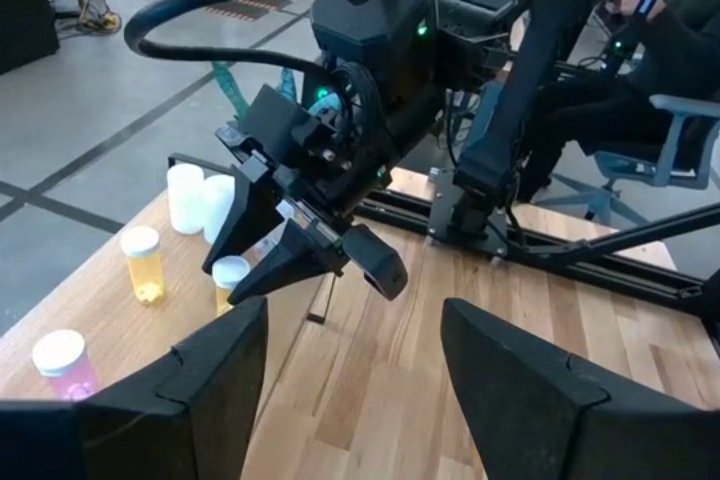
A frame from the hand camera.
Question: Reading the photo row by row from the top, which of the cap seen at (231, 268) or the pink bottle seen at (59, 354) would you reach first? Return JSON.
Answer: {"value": "the cap"}

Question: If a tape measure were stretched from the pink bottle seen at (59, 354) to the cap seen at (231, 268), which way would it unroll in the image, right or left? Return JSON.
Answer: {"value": "right"}

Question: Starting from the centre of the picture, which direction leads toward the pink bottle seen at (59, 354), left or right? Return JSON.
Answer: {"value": "left"}

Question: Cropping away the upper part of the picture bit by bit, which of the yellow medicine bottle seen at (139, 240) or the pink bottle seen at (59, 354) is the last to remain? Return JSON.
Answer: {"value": "the pink bottle"}

